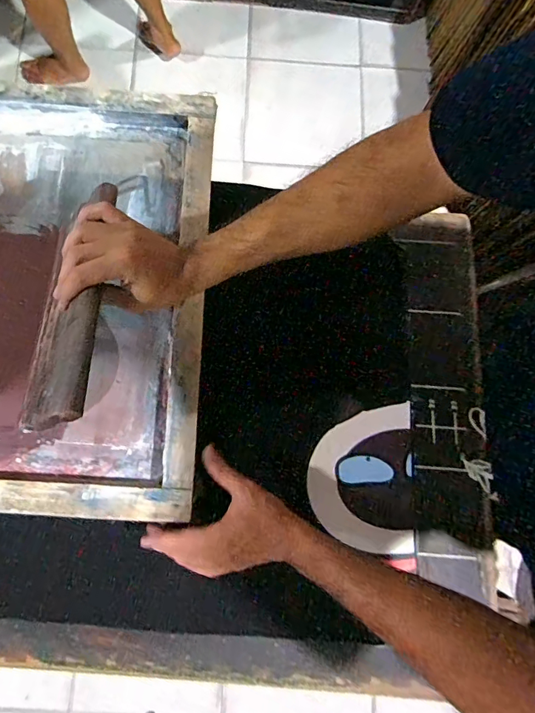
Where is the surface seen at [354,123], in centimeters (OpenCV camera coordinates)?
(28.8, -83.7, 150.2)

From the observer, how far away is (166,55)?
134.3cm

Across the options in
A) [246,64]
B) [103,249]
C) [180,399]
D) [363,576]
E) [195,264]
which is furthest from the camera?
[246,64]

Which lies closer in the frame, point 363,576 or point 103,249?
point 103,249

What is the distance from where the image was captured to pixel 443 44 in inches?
61.13

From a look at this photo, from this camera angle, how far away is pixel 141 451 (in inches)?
21.70

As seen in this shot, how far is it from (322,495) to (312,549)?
0.382ft

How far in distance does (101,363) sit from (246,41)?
1430mm

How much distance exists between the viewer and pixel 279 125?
1.449 metres

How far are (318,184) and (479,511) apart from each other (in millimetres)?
449

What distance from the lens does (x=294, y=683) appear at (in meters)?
0.572

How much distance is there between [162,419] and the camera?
1.837 ft

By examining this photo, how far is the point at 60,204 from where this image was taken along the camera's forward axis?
0.554m

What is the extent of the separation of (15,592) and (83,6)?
1.792m

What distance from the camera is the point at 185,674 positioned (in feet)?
1.796

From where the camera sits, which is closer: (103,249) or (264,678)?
(103,249)

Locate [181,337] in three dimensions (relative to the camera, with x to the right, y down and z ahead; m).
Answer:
(-0.116, -0.029, 0.543)

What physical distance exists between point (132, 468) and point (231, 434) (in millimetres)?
142

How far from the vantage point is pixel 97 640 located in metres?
0.530

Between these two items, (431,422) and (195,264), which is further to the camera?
(431,422)

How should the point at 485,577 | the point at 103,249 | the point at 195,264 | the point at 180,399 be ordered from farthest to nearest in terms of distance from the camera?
the point at 485,577 → the point at 180,399 → the point at 195,264 → the point at 103,249

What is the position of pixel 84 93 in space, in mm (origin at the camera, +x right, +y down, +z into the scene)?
(-267, -385, 543)

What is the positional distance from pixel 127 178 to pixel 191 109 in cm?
13.5
